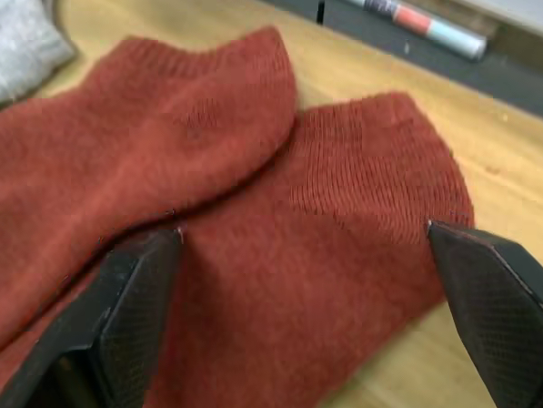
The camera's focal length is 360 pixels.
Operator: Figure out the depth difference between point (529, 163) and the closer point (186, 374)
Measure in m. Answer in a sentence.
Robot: Point (529, 163) sits 0.023 m further back.
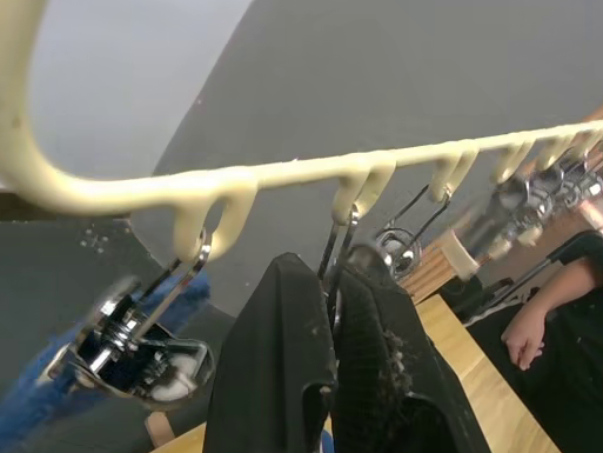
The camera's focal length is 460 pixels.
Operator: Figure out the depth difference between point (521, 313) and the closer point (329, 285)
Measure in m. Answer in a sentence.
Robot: Point (521, 313) sits 0.837 m further back.
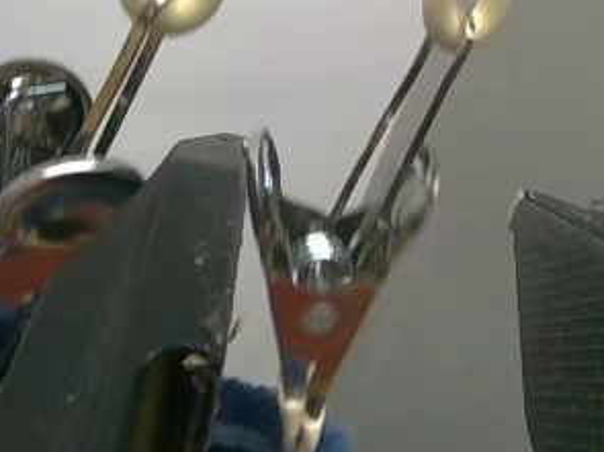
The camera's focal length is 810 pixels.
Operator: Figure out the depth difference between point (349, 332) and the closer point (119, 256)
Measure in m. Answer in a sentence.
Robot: Point (349, 332) sits 0.052 m further back.
